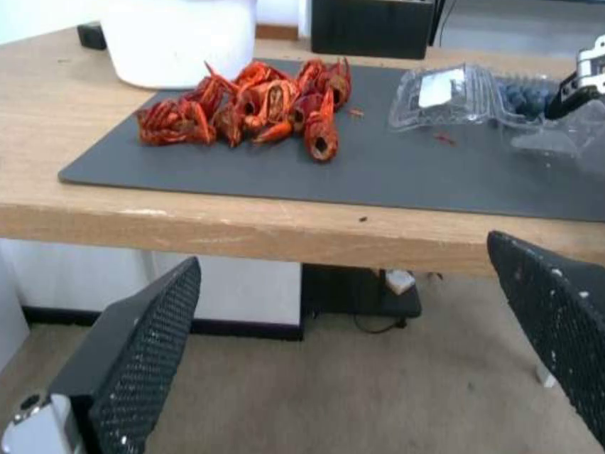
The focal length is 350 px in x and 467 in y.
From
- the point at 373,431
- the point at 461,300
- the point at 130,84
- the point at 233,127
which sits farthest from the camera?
the point at 461,300

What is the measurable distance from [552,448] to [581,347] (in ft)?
4.072

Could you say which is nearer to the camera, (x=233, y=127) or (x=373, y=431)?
(x=233, y=127)

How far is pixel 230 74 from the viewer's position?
0.482 meters

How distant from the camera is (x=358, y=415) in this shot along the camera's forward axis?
1.058 meters

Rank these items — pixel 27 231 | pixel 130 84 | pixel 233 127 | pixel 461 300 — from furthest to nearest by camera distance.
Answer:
1. pixel 461 300
2. pixel 130 84
3. pixel 233 127
4. pixel 27 231

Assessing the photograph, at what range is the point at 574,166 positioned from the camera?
1.167 feet

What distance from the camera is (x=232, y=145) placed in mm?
340

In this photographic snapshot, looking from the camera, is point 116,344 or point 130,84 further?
point 130,84

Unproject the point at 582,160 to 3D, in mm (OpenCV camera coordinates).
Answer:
(309, -55, 369)

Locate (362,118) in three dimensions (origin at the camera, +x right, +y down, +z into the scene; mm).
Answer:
(75, -101, 426)

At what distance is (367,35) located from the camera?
0.682m

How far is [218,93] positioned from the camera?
0.373 m

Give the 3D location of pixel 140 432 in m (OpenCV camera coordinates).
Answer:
(-0.036, 0.035, 0.079)

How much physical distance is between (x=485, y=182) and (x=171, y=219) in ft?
0.921

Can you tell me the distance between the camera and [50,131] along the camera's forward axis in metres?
0.345

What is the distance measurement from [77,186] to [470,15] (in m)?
2.908

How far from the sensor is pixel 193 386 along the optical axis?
1.110 m

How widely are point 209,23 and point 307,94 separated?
147mm

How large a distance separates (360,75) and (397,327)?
0.921 metres

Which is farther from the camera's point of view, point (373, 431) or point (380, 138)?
point (373, 431)

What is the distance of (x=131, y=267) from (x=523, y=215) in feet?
3.929

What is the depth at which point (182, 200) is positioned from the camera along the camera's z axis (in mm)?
278
